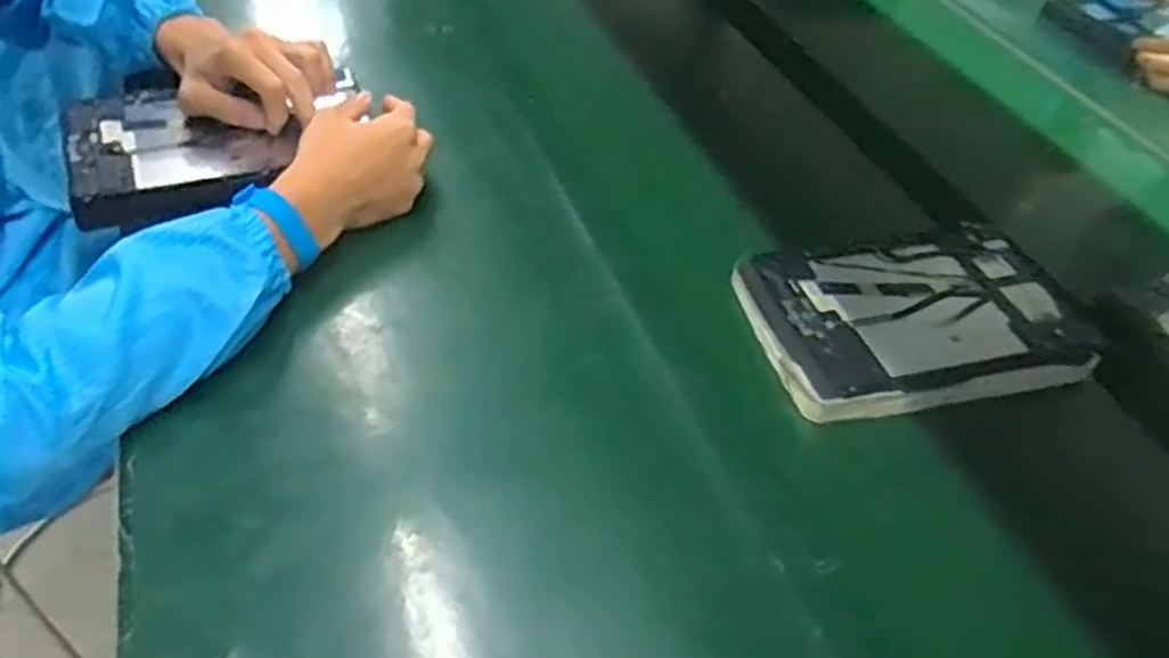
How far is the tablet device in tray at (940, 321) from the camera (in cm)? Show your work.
Opposite edges: (760, 347), (1073, 298)
True size: about 25.2 cm
Apparent size = sqrt((1073 - 760)^2 + (347 - 298)^2) = 317 px
Focal length: about 800 px
Distance = focal length * true size / apparent size = 800 * 25.2 / 317 = 63.6 cm
